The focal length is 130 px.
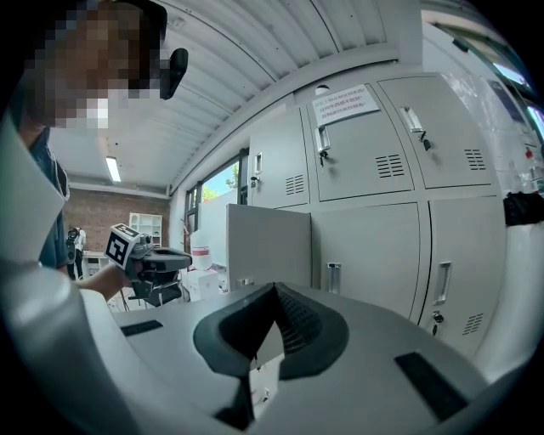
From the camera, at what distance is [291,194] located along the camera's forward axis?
444 mm

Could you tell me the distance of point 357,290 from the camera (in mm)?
285

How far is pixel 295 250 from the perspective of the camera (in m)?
0.352

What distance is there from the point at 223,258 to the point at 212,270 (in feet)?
1.867

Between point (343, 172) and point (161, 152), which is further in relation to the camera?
point (161, 152)

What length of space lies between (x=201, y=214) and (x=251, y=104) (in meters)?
2.362

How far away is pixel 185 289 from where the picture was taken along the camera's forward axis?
7.059 feet

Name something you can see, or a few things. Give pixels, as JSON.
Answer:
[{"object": "open door", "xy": [268, 245]}]

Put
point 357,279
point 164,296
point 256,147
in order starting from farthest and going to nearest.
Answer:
1. point 164,296
2. point 256,147
3. point 357,279

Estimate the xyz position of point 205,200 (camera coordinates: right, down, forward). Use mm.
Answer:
(-1552, -402, 2691)

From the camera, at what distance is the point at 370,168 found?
0.293 metres

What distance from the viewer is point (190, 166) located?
233.9cm

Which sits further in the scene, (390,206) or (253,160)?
(253,160)

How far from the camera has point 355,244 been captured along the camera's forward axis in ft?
1.002

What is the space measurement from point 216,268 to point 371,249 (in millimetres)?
2477

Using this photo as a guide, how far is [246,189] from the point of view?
1.718 meters

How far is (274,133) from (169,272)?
0.632 metres

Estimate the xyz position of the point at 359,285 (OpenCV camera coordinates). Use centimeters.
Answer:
(22.8, 18.0, 28.5)
